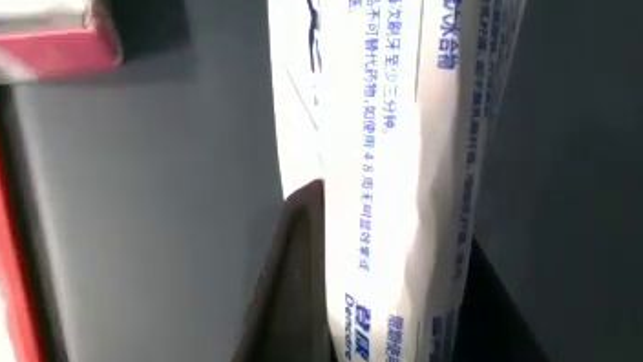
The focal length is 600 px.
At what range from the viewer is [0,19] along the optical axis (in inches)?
5.01

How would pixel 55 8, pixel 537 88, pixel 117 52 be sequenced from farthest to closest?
pixel 537 88
pixel 117 52
pixel 55 8

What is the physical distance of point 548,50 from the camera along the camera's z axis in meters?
0.23

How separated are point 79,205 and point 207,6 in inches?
3.01

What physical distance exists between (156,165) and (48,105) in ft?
0.12

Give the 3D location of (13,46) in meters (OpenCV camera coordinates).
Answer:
(-0.072, -0.031, 0.142)

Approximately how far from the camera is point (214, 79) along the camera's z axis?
0.655ft

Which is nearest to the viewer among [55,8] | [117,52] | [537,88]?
[55,8]

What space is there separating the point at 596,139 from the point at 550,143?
0.065ft

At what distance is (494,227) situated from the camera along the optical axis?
8.94 inches

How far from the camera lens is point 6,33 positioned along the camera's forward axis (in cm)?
13.1

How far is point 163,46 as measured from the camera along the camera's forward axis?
0.20 m

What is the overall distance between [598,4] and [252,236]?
16.1 centimetres

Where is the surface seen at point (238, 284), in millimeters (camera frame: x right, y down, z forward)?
(-28, 35, 201)

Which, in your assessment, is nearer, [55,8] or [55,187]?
[55,8]

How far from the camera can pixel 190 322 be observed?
19.6 cm

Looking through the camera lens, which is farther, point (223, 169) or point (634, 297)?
point (634, 297)

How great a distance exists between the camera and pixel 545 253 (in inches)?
9.08

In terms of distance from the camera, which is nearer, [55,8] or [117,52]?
[55,8]

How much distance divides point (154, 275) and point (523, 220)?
13.8cm

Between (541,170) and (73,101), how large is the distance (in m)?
0.17

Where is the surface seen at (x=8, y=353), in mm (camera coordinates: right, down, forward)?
(-102, 56, 190)

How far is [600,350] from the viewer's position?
234 mm
